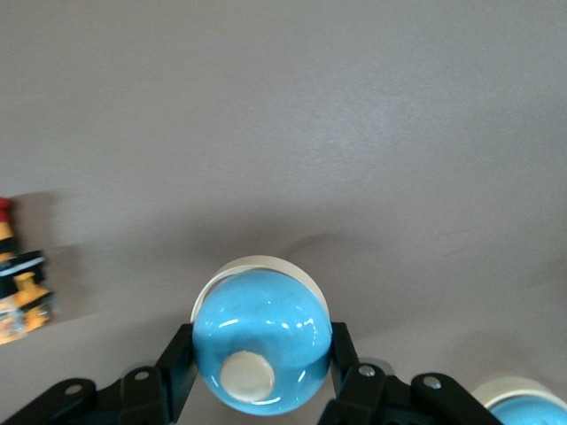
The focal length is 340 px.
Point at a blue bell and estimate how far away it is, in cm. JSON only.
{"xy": [262, 342], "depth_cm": 12.2}
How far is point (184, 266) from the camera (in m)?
0.200
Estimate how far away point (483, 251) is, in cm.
19.4
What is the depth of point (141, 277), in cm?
20.2
